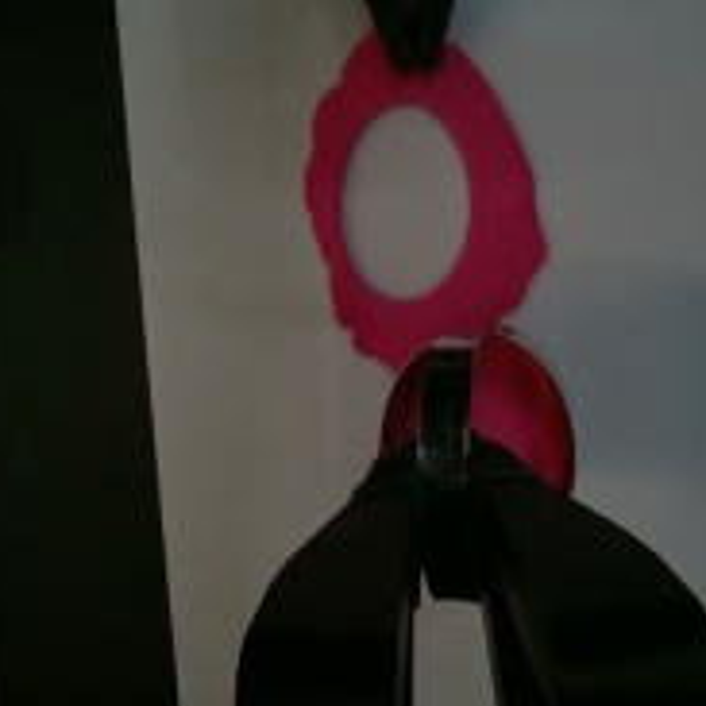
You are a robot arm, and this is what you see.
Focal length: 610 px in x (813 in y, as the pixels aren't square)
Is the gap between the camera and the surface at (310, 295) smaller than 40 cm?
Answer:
Yep
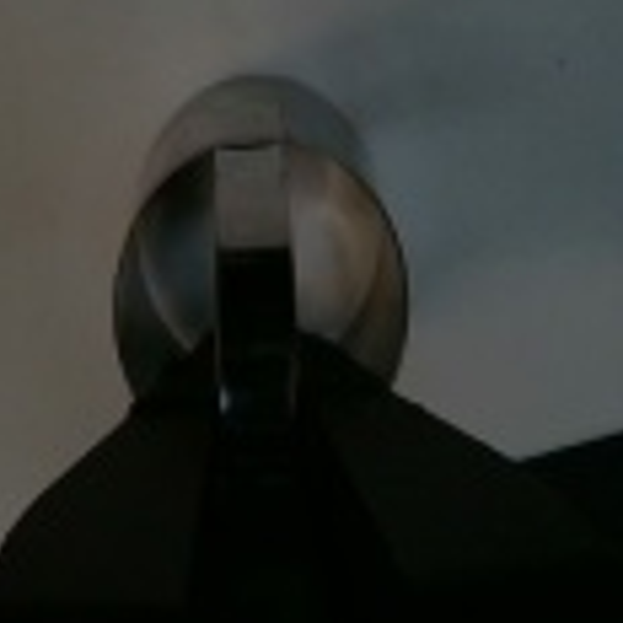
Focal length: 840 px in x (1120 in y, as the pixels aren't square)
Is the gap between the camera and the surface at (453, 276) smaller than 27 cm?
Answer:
Yep
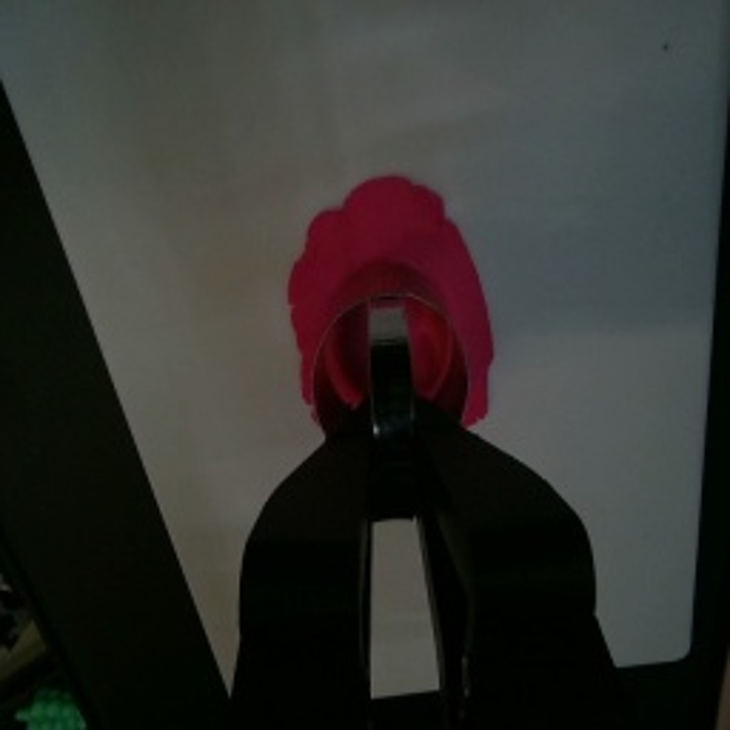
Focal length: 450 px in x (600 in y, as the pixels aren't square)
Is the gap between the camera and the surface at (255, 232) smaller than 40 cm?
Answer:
Yep
